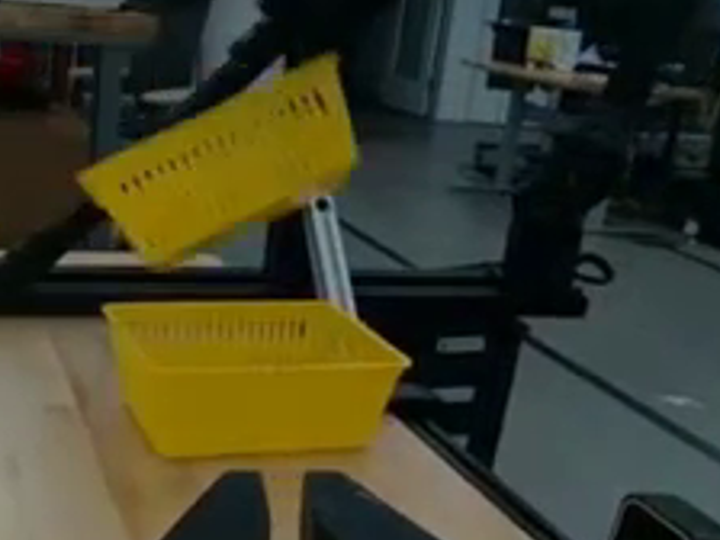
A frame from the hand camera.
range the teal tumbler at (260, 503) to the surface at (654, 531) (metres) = Not in the image
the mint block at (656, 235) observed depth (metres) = No mint block in this image
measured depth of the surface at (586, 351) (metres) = 3.38
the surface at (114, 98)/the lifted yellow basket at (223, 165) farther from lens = surface at (114, 98)
